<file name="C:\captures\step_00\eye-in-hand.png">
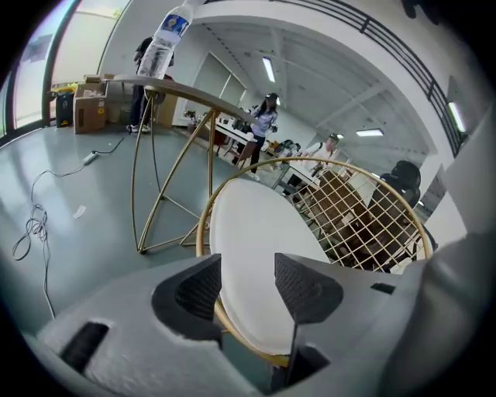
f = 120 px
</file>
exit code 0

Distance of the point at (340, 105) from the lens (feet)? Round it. roughly 7 feet
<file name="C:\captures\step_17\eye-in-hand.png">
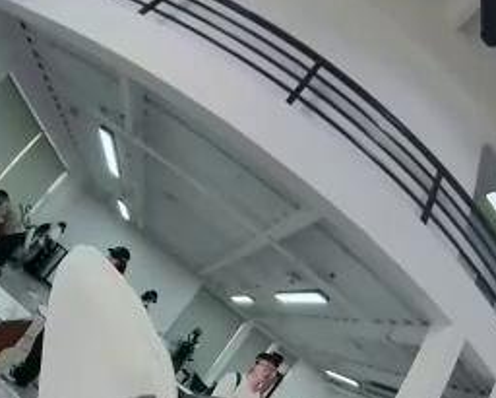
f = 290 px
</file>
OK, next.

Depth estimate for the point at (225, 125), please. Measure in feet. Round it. roughly 7 feet
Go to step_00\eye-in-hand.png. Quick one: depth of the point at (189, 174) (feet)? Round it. roughly 4 feet
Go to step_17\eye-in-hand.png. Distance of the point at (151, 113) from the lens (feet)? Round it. roughly 9 feet
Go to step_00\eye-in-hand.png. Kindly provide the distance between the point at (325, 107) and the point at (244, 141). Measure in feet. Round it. roughly 12 feet
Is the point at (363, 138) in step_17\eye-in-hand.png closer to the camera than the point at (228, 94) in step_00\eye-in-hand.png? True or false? true
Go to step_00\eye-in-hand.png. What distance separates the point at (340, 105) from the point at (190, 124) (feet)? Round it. roughly 15 feet
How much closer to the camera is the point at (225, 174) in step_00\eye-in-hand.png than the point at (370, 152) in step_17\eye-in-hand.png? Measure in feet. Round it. 4 feet
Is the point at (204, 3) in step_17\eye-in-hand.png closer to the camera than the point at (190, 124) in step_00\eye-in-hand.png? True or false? true
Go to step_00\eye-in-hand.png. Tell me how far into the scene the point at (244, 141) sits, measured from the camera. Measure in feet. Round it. roughly 5 feet
